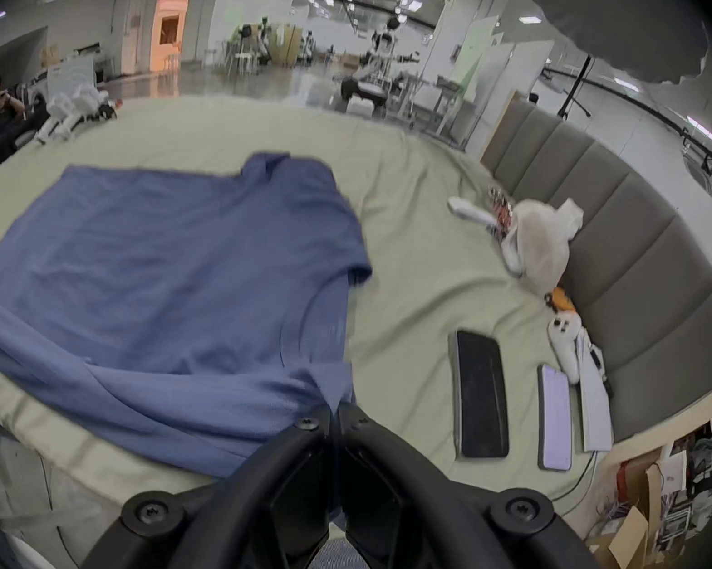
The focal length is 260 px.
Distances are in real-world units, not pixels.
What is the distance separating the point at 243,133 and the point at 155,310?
513mm

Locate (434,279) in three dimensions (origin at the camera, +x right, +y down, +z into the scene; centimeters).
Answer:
(11.4, -0.7, 36.2)

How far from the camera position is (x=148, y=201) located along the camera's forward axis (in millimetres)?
293

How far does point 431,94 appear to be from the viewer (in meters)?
3.69

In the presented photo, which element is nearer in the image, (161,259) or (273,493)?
(273,493)

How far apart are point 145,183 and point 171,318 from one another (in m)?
0.29

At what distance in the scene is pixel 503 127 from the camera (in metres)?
0.79

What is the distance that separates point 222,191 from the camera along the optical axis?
348mm

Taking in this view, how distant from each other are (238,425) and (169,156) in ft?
1.70

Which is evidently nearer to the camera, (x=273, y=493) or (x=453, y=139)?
(x=273, y=493)

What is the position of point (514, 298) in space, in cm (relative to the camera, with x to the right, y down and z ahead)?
(28.0, 2.2, 40.3)

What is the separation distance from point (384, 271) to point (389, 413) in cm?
18.2

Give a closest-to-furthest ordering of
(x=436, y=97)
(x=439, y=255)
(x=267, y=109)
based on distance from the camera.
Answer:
(x=439, y=255), (x=267, y=109), (x=436, y=97)

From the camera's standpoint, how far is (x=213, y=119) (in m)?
0.56

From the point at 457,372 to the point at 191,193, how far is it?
44.4cm

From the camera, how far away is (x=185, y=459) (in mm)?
133

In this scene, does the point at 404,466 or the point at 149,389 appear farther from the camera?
the point at 149,389

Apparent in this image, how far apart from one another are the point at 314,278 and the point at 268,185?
201 mm

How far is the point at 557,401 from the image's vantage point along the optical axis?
0.29 metres

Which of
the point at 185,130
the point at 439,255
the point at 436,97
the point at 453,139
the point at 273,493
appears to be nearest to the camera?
the point at 273,493

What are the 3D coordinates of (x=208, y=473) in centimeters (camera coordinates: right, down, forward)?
(-10.8, 14.0, 13.6)

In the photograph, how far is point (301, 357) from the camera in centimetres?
22.4

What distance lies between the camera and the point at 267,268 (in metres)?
0.28
